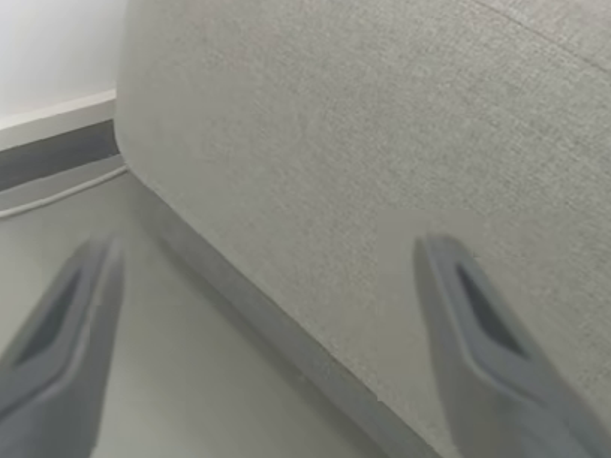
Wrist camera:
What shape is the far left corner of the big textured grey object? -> It is rounded.
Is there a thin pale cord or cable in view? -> Yes, a thin pale cord is visible on the left side.
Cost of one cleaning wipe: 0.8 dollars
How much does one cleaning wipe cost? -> 0.8 dollars
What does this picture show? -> A close view of a large grey, fabric-like surface beside a plain grey-green area, with two blurry gripper fingers at the bottom and a bit of white wall at the top left.
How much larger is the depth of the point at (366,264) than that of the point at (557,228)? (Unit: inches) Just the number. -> 3.2
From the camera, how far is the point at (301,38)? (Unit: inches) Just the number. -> 15.1
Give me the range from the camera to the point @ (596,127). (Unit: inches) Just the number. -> 11.8
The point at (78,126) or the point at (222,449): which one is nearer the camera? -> point at (222,449)
